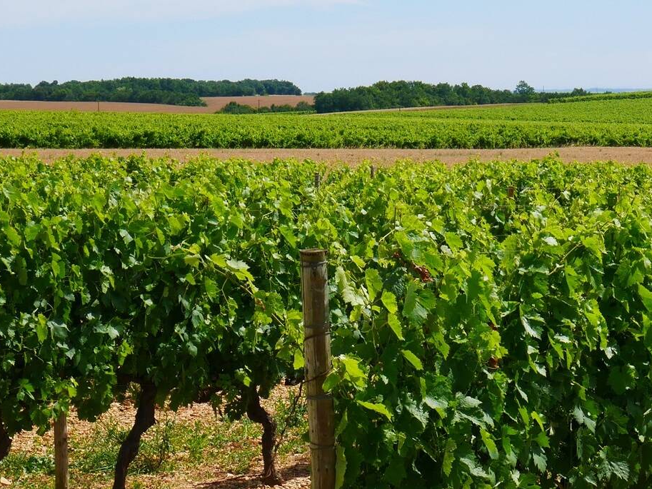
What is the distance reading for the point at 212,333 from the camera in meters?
6.18

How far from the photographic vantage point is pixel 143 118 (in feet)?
182

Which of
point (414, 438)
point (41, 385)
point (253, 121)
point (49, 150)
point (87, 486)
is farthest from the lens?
point (253, 121)

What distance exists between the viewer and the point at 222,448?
8.43 meters

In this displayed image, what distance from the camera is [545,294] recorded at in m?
4.38

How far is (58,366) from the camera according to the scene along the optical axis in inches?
234

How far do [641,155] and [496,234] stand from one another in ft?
110

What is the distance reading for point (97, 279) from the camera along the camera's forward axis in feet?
19.9

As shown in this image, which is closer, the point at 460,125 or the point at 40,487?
the point at 40,487

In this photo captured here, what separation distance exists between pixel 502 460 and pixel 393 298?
1025mm

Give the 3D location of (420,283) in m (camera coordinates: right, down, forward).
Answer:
(0.34, 0.14, 3.76)

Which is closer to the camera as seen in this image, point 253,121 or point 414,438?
point 414,438

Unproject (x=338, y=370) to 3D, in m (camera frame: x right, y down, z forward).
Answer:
(0.04, 0.44, 3.66)

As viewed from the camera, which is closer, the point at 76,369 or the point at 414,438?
the point at 414,438

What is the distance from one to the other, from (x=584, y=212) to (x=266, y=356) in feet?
11.3

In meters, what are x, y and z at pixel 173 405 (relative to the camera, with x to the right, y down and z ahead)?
(-0.88, 0.95, 6.33)

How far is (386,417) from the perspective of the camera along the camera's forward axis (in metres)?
3.82

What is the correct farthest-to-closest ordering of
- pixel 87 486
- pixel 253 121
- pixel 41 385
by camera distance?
pixel 253 121 > pixel 87 486 > pixel 41 385

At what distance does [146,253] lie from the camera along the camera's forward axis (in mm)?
6081

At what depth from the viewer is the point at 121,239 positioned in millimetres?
6091

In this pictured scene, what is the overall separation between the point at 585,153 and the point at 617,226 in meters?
39.0

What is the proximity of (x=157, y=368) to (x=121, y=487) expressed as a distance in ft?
2.57

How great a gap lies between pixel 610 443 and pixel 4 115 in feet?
179
